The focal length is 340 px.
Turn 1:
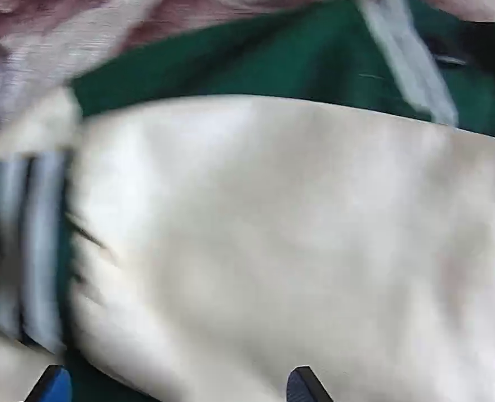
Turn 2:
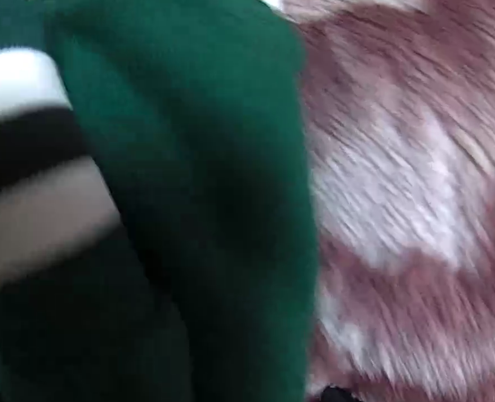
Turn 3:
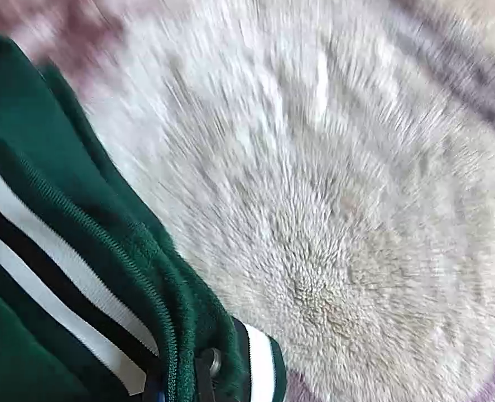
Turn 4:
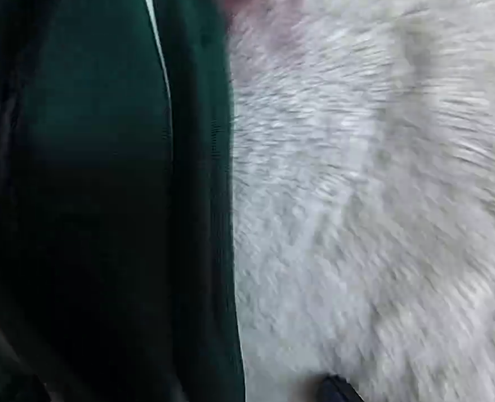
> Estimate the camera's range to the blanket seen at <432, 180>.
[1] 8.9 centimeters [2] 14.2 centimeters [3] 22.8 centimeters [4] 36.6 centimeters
[1] 8.9 centimeters
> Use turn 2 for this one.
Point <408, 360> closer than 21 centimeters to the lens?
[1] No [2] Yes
[2] Yes
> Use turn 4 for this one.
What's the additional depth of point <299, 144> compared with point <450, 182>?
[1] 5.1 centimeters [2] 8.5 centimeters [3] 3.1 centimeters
[3] 3.1 centimeters
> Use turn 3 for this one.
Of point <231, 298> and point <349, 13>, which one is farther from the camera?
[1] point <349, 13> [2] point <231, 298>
[1] point <349, 13>
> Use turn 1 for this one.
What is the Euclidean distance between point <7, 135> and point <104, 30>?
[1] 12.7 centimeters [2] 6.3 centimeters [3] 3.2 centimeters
[1] 12.7 centimeters
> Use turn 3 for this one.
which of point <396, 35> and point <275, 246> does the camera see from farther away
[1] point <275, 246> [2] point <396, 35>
[2] point <396, 35>
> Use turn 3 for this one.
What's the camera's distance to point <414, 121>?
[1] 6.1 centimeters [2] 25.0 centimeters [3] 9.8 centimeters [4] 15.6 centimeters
[2] 25.0 centimeters
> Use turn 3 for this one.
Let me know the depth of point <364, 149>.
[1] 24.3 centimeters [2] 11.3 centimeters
[1] 24.3 centimeters
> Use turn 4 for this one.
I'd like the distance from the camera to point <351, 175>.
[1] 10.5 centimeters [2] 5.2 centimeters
[1] 10.5 centimeters
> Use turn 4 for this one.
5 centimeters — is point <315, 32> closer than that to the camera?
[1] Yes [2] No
[2] No
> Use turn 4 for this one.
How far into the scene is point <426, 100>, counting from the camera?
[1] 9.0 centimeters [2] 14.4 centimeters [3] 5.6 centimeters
[1] 9.0 centimeters
